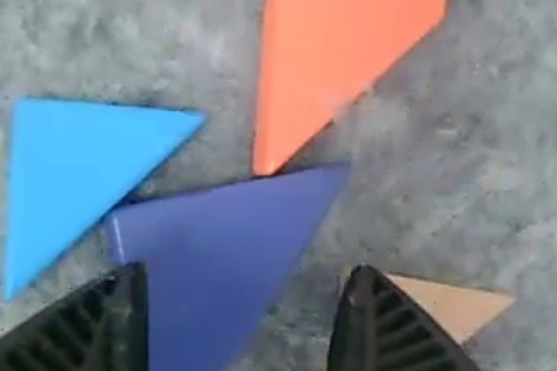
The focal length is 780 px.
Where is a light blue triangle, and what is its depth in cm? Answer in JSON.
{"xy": [72, 184], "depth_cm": 13.8}
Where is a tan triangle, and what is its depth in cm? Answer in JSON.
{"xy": [453, 311], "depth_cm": 15.9}
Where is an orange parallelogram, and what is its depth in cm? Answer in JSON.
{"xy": [358, 9], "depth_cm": 15.1}
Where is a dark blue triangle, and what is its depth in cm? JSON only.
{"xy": [219, 259], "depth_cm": 14.4}
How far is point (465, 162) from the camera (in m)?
0.164
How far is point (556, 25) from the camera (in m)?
0.169
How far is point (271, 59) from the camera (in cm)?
15.0
